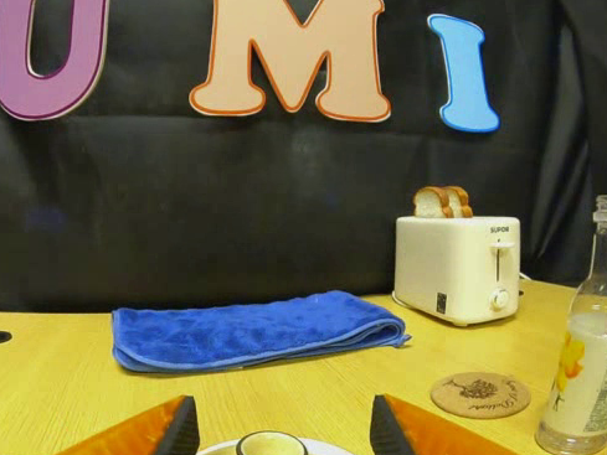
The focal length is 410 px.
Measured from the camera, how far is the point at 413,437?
109 millimetres

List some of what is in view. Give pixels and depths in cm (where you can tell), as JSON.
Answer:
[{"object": "folded blue towel", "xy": [252, 331], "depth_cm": 46.3}, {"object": "white toaster", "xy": [458, 268], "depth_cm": 50.4}, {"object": "water bottle", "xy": [601, 335]}, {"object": "round coaster", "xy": [479, 393], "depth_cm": 30.0}]

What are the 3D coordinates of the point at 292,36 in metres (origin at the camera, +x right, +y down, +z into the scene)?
(-0.016, -0.383, 0.629)

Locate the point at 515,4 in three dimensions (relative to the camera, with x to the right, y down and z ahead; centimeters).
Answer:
(52.9, -62.0, 72.8)

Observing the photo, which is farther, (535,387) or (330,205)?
(330,205)

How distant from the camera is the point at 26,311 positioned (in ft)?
1.879

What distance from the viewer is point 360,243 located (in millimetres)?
714

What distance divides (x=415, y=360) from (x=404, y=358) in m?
0.014

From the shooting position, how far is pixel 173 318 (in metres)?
0.527

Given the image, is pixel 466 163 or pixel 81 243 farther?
pixel 466 163

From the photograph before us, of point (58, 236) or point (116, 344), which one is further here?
point (58, 236)

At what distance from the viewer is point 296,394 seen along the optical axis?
34.7 cm

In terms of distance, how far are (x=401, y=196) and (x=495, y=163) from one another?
22.9 cm

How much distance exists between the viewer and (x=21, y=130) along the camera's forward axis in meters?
0.523

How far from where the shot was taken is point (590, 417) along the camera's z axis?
17.2 cm

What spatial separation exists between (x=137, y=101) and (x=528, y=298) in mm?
783

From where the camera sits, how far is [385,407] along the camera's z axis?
0.444ft

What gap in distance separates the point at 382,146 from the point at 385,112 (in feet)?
0.244
